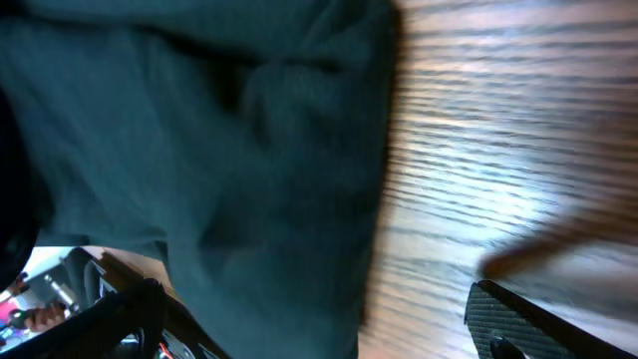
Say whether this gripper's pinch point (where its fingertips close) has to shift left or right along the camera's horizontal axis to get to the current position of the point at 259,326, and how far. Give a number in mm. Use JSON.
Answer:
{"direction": "left", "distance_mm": 25}

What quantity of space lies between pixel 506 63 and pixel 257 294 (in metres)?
0.118

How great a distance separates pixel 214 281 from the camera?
141 millimetres

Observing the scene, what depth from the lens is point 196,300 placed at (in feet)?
0.502

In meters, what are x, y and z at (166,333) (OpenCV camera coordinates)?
(-0.153, 0.159, 0.328)

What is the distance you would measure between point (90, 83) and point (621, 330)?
0.639 ft

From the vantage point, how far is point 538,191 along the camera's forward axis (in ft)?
0.250

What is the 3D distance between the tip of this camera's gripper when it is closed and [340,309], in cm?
4.0

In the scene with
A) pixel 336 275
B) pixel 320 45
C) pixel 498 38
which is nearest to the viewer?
pixel 498 38

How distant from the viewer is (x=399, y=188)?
100mm

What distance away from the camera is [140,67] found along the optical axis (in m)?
0.115

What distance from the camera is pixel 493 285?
0.086 metres

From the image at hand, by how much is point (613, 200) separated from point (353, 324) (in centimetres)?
10.1

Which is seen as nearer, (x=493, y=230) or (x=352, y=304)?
(x=493, y=230)

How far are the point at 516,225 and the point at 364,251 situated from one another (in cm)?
5.1

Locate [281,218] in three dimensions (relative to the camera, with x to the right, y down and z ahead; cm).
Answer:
(-1.2, 1.5, 11.6)

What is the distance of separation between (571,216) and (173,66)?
12.1 centimetres

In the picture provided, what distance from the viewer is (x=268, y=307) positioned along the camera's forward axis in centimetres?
13.6

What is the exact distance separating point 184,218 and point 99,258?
41.0 cm

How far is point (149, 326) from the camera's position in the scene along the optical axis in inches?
3.40

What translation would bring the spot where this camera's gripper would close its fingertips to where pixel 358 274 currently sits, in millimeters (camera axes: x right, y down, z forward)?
(16, 2, 28)

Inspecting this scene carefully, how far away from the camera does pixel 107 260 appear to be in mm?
434

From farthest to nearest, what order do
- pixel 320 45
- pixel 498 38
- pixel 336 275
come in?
pixel 336 275
pixel 320 45
pixel 498 38

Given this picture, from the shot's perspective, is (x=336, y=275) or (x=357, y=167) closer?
(x=357, y=167)

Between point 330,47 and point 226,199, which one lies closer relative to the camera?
point 330,47

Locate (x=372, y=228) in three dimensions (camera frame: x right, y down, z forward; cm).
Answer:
(2.0, 1.8, 11.3)

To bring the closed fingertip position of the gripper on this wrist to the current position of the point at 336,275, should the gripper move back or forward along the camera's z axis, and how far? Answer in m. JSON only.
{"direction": "forward", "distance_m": 0.026}
